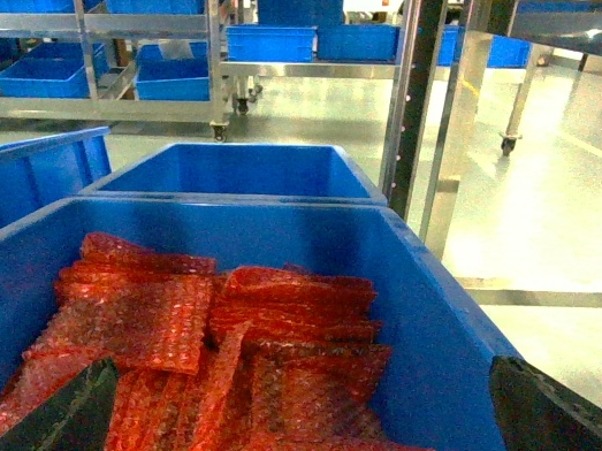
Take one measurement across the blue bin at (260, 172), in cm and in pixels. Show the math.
Physical size ≈ 35.1 cm
Opposite edges: (123, 168), (366, 176)
Size in pixels = √((366 - 123)² + (176 - 168)²) = 243 px
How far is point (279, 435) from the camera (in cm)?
30.5
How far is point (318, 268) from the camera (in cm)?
50.6
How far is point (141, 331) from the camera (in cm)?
36.6
